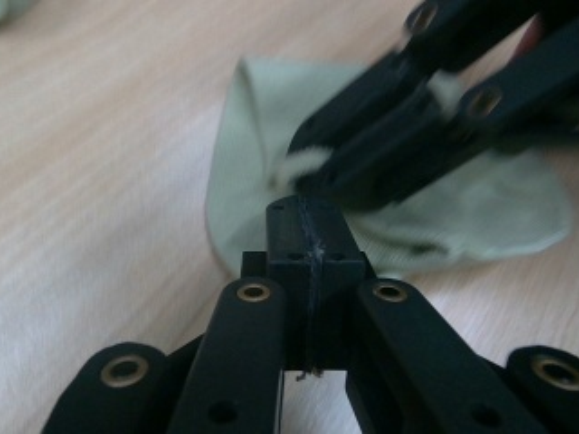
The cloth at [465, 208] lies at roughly 13 cm from the camera.
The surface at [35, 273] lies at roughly 10 cm from the camera.
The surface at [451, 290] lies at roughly 12 cm from the camera.
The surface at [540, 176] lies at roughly 15 cm from the camera.
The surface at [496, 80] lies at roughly 8 cm from the camera.
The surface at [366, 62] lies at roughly 17 cm from the camera.
